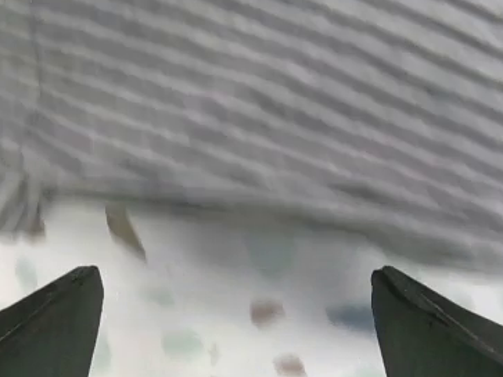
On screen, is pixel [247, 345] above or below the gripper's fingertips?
Below
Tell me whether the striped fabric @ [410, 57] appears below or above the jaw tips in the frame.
Above
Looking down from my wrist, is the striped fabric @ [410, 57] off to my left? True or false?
False
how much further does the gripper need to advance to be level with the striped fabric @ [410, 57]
3.4 centimeters
